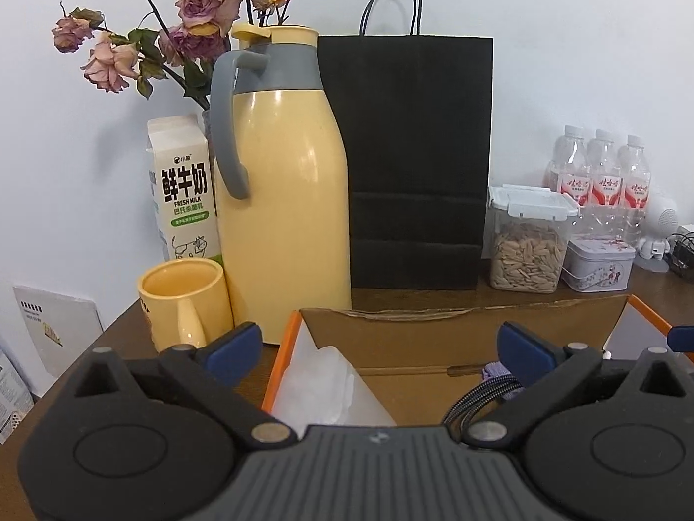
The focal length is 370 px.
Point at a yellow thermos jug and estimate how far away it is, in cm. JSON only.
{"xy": [277, 138], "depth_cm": 30.9}
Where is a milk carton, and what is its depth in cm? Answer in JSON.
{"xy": [180, 178], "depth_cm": 40.0}
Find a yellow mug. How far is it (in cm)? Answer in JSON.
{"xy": [186, 306], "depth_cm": 29.5}
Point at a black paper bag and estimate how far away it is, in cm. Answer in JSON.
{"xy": [411, 102], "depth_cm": 43.0}
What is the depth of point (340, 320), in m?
0.304
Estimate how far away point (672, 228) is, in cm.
50.7
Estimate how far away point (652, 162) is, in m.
0.537
